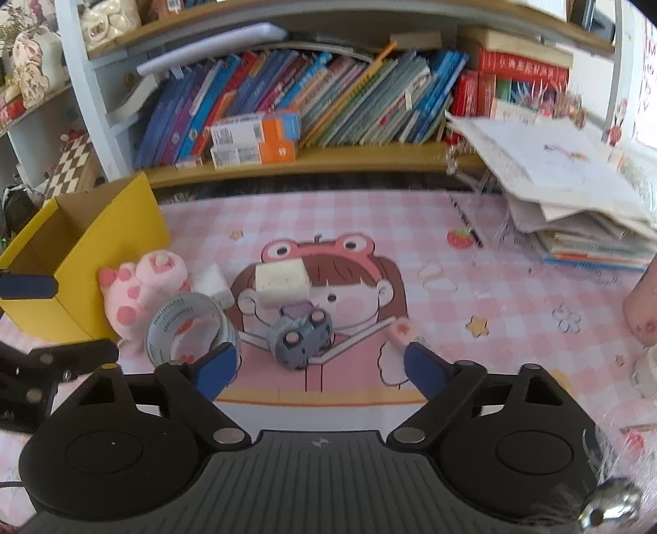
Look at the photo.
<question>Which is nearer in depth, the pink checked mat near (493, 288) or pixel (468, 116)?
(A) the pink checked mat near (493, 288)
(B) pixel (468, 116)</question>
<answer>A</answer>
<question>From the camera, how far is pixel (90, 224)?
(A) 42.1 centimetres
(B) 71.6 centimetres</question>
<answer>A</answer>
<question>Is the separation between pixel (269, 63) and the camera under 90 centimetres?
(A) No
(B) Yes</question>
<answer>B</answer>
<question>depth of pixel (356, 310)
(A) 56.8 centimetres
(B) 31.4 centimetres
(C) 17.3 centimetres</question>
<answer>B</answer>
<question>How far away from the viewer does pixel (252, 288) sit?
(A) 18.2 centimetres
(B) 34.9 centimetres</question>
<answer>B</answer>
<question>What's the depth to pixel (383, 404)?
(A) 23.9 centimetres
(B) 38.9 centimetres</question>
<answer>A</answer>
